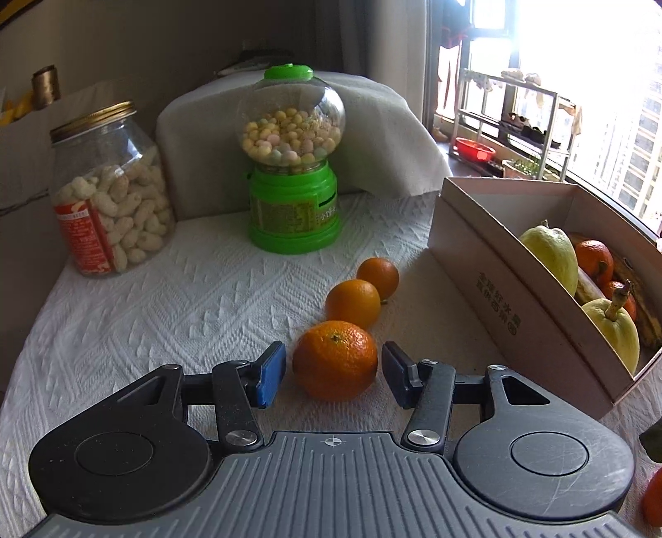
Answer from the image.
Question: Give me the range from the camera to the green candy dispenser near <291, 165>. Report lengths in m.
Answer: 0.222 meters.

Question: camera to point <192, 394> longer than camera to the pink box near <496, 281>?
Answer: No.

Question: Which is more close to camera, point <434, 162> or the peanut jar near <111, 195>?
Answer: The peanut jar near <111, 195>.

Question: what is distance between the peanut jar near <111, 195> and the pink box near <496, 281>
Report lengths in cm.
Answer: 29.5 centimeters.

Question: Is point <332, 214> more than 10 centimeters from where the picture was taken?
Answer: Yes.

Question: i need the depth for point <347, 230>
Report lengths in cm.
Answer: 28.8 centimeters.

